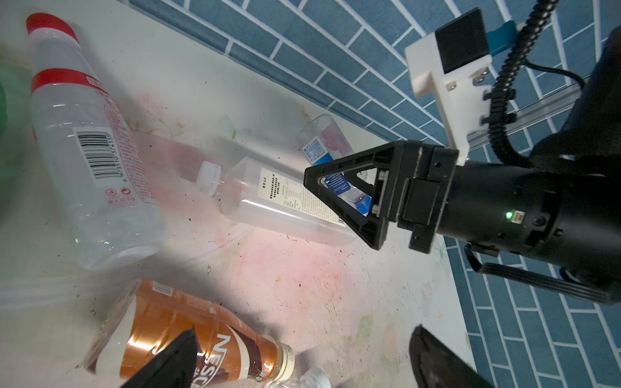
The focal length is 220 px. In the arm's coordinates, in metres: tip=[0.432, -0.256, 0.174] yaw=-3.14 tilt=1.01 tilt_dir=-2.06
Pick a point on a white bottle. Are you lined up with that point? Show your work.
White bottle: pixel (115, 222)
Going straight down, the gripper lands at: (218, 323)
Offset right in the picture ~ -0.081 m
Offset up in the picture ~ 0.063 m
Picture right, in the arm's axes = (cos(yaw), sin(yaw)) = (cos(-3.14), sin(-3.14)) = (-1.000, -0.002)
Picture up, in the arm's axes = (-sin(yaw), cos(yaw)) = (0.002, -1.000)
Move = offset right * picture right + offset up * picture up = -0.081 * (-1.000, -0.002) + 0.063 * (0.002, -1.000) = (0.081, -0.063) m
New position = tip + move = (0.432, -0.256) + (0.081, -0.063) = (0.513, -0.319) m
Distance to move = sqrt(0.081**2 + (-0.063)**2) = 0.103 m
Lined up (within 0.02 m)? 0.103 >= 0.02, so no
